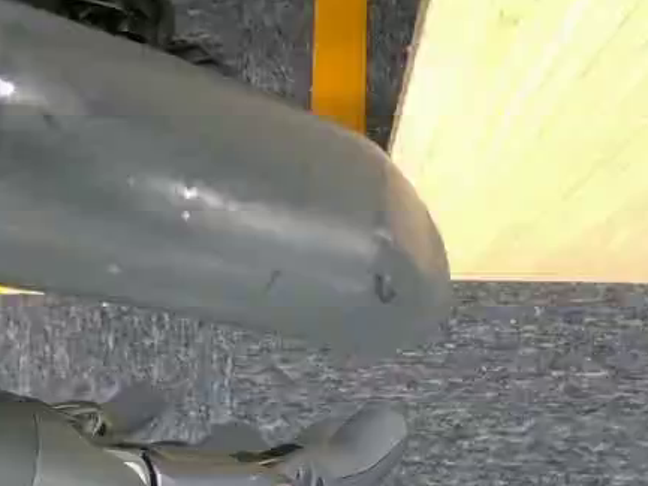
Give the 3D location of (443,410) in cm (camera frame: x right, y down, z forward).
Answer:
(12.3, 17.7, 69.8)

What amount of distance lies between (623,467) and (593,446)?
0.110 feet

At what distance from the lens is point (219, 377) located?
2.301ft

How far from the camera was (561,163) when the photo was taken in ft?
1.31

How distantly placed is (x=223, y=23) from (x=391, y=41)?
0.680 feet

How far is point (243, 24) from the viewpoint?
807 mm

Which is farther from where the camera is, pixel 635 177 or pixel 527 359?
pixel 527 359

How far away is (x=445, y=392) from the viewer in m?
0.70

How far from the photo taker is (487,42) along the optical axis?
266 millimetres

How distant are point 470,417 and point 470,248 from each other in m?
0.20

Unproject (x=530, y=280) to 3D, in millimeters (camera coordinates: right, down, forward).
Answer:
(218, 41, 730)

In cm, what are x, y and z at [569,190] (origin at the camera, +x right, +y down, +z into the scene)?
(15.8, -3.4, 44.8)

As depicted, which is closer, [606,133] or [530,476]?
[606,133]

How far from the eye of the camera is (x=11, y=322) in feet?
2.33

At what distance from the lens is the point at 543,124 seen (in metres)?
0.35

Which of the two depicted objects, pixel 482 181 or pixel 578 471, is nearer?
pixel 482 181

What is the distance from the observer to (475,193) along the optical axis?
45.0 cm

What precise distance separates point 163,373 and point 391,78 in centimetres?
43.6

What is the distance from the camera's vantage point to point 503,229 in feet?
1.77

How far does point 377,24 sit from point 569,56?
0.56 meters

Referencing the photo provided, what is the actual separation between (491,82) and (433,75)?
2.8cm
